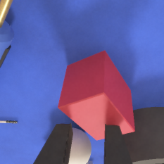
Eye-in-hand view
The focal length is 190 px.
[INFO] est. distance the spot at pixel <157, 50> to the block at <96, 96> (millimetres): 56
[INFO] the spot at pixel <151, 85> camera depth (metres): 0.149
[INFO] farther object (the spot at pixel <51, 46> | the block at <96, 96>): spot at pixel <51, 46>
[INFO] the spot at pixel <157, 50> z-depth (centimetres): 12.3
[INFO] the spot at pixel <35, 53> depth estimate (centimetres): 13.7
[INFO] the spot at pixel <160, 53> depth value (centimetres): 12.5
